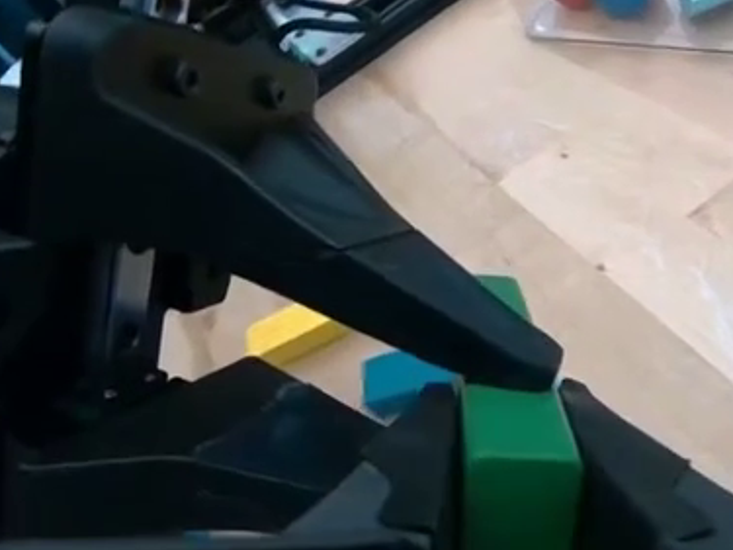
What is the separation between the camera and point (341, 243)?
0.10m

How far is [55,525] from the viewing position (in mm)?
109

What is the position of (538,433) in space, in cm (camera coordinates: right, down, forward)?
(2.3, 2.1, 8.0)

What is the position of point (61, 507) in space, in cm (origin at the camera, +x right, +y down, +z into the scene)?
(-4.9, 3.8, 10.9)

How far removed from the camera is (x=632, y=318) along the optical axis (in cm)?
25.6

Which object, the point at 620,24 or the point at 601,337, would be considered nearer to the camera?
the point at 601,337

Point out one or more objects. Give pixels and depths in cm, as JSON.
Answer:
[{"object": "green rectangular block", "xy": [517, 466], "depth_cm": 7.4}]

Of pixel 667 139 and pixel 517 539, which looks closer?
pixel 517 539

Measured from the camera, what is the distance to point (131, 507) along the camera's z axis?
0.11 metres

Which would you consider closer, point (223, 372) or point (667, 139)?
point (223, 372)

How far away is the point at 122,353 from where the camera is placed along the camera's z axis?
0.13 metres

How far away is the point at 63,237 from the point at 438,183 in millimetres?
288

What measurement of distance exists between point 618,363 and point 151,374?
184mm

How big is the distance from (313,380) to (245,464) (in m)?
0.22

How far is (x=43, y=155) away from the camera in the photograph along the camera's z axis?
0.10 metres

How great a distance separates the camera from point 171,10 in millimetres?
114

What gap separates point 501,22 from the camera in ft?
1.50
